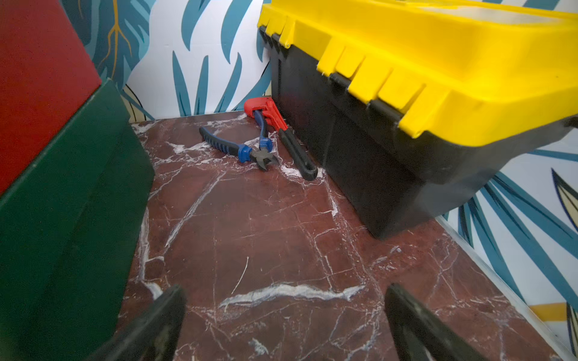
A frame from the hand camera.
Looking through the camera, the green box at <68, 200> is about 5.3in away.
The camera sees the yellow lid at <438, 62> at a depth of 4.7in.
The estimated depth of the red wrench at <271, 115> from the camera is 14.3in.
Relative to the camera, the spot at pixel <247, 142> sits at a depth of 13.3in.
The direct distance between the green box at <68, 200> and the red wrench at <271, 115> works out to 11.2in.
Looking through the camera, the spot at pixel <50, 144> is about 5.0in away.
